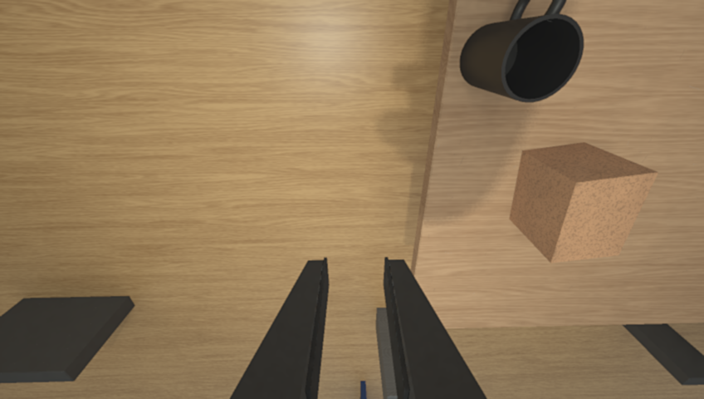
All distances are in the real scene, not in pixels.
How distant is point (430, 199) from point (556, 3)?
0.24 meters

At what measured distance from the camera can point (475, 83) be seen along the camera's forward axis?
289 mm

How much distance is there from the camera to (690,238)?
1.458 feet

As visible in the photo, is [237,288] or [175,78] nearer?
[175,78]

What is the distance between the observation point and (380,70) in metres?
0.97

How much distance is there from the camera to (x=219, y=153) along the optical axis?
111.0 cm

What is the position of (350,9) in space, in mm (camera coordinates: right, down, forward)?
(-4, -623, 875)

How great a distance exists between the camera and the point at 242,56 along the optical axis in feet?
3.07

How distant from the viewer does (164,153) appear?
1.10m

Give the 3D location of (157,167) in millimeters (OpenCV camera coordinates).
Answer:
(-829, -136, 1136)

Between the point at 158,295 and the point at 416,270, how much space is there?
166.9cm

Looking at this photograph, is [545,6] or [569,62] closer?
[569,62]

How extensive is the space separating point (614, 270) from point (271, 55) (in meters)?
1.09

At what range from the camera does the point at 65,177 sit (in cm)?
114.9

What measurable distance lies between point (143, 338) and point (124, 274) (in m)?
0.58

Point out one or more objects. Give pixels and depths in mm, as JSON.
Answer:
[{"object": "box", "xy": [578, 200], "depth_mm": 285}, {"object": "mug", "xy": [529, 57], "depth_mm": 278}]

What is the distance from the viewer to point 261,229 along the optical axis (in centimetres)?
131.0

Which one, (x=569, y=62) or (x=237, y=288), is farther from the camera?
(x=237, y=288)
